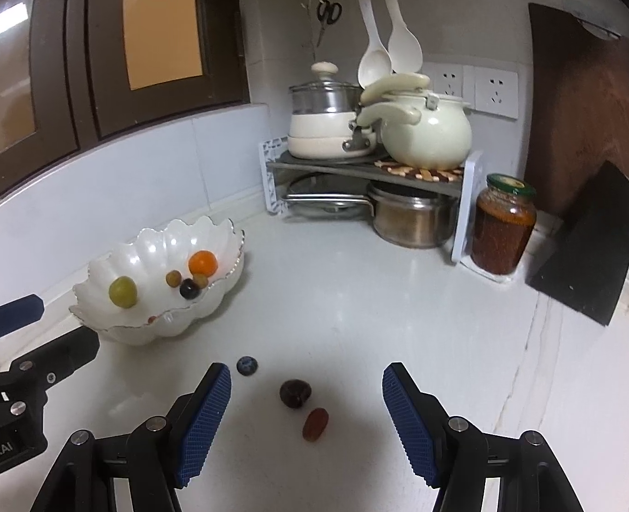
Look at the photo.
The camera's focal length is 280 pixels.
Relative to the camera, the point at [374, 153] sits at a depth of 49.7 cm.
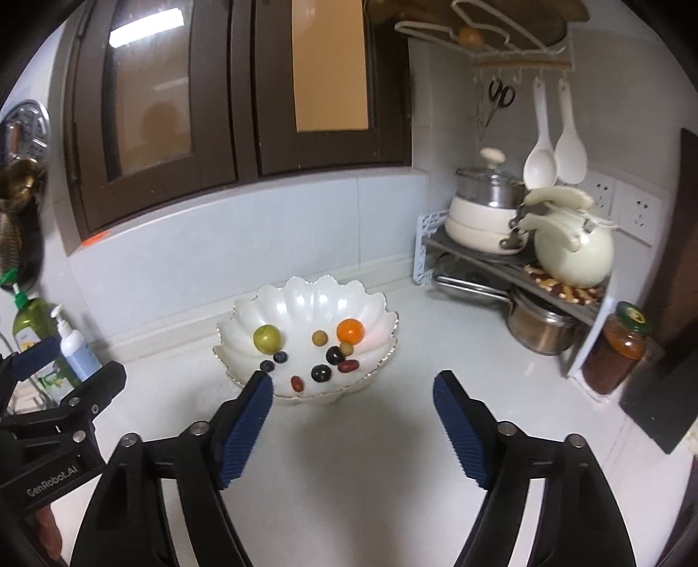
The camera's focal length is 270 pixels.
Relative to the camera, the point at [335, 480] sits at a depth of 25.9 cm.
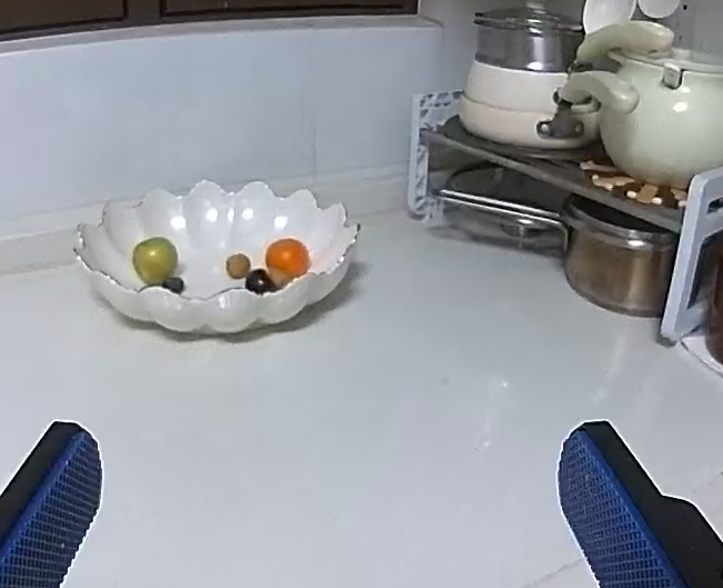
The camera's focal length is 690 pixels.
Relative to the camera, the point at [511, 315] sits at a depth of 67.0 cm.
